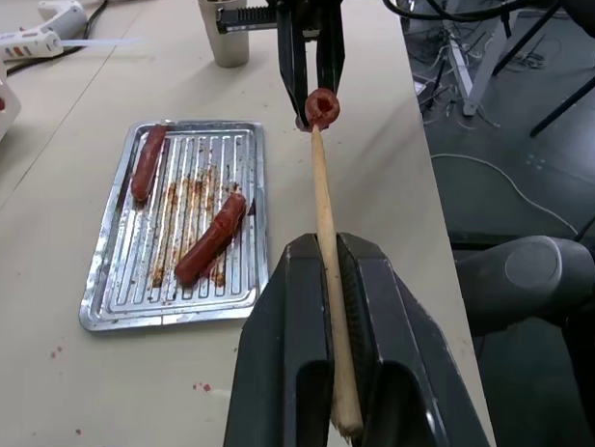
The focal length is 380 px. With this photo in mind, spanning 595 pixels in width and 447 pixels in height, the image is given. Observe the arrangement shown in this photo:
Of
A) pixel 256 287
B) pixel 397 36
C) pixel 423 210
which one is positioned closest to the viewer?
pixel 256 287

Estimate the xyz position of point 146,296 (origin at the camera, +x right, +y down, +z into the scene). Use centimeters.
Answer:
(-11.3, 5.5, 28.1)

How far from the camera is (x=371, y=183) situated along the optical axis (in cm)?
35.4

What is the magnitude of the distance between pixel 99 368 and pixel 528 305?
1.370 feet

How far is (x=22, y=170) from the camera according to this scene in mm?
380

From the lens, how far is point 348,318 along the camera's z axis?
0.242 feet

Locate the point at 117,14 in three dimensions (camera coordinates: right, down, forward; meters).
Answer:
(-0.292, -0.338, 0.606)

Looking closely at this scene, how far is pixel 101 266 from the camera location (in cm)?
29.7

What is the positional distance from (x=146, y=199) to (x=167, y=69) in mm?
241

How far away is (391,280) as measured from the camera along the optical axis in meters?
0.072

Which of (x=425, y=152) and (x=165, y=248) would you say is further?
(x=425, y=152)

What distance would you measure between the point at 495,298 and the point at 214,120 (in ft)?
1.247

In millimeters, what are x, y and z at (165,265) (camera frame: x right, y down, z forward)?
(-104, 33, 298)

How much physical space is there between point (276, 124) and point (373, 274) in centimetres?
36.1

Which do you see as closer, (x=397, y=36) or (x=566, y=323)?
(x=566, y=323)

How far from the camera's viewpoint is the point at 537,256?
41.4cm

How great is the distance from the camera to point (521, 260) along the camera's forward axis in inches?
16.80

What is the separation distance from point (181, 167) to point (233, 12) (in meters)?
0.159

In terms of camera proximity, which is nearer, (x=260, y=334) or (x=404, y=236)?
(x=260, y=334)

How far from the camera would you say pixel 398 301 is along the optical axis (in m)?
0.068

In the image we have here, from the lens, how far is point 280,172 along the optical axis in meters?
0.364

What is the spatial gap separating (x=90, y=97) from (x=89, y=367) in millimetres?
344

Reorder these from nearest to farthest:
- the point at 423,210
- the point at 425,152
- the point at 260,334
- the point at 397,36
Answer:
the point at 260,334
the point at 423,210
the point at 425,152
the point at 397,36
